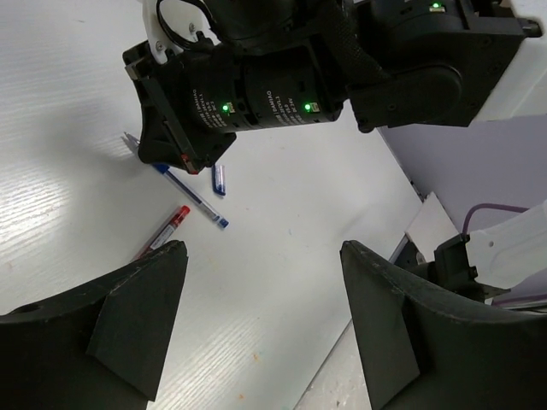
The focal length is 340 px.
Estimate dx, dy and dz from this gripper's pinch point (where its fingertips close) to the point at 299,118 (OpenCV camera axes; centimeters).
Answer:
(2.0, -7.3, 5.7)

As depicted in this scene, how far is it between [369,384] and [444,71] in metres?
0.14

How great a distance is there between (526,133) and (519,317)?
69.7 centimetres

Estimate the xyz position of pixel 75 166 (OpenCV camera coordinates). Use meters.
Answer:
(-0.174, -0.038, 0.288)

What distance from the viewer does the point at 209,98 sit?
224mm

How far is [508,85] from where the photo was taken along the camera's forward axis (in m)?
0.17

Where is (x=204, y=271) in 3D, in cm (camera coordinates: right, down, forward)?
(-7.0, 6.1, 33.0)

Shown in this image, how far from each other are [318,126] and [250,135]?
0.503 ft

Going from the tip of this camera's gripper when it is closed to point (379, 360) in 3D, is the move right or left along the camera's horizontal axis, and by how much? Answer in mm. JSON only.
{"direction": "right", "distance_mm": 36}

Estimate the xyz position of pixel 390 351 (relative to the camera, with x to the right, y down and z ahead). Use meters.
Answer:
(0.030, 0.038, 0.088)

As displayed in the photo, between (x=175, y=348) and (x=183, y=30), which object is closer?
(x=183, y=30)

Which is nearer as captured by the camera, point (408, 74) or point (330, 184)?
point (408, 74)

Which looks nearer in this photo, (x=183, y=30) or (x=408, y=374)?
(x=408, y=374)

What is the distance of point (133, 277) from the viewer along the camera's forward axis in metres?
0.10

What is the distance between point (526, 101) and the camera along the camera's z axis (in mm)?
183

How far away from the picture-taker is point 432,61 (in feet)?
0.54

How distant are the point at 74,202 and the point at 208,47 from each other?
168 mm

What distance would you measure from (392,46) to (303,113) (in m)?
0.06

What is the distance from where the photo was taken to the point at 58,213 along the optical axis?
267 mm

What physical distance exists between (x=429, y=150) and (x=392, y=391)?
2.272 ft

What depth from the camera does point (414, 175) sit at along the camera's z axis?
28.84 inches

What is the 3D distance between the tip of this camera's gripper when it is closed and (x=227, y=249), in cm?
21.2

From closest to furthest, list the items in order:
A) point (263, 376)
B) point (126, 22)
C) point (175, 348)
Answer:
point (175, 348)
point (263, 376)
point (126, 22)

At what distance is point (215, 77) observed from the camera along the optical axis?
21.7 cm

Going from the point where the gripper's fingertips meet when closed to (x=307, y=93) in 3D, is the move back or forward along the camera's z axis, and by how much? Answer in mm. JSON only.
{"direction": "forward", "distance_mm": 42}

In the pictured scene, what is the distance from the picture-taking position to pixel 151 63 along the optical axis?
0.718ft

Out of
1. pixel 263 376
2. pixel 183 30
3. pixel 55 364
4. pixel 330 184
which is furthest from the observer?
pixel 330 184
